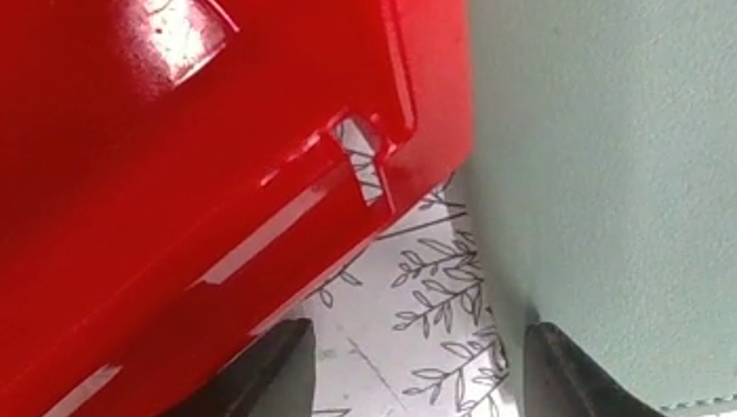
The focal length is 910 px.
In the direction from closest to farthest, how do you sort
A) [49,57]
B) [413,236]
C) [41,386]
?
[41,386], [49,57], [413,236]

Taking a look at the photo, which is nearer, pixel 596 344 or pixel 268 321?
pixel 268 321

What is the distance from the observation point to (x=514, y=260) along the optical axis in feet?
0.477

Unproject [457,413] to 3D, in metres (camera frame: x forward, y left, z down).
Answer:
(0.166, -0.017, 0.038)

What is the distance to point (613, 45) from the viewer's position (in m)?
0.129

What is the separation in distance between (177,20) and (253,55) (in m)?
0.014

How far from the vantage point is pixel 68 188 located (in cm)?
13.2

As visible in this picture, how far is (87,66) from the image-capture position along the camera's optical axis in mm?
131

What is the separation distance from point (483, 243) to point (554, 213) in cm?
1.3

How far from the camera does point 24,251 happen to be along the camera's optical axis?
0.129 metres

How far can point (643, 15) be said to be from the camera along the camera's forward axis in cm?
12.8

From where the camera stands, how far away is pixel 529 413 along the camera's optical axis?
13.6 centimetres

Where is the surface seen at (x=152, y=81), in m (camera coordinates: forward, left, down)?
(0.132, 0.031, -0.018)

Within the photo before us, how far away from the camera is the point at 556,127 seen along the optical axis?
5.32 inches

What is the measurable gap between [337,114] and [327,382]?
0.215 ft

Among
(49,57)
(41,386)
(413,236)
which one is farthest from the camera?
(413,236)

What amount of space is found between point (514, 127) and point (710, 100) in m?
0.029

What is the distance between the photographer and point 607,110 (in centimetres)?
13.3

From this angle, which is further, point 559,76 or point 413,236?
point 413,236

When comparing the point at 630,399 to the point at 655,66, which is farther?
the point at 655,66

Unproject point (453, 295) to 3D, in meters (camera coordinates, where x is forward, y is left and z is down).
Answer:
(0.160, -0.015, 0.016)

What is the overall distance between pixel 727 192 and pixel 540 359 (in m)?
0.039
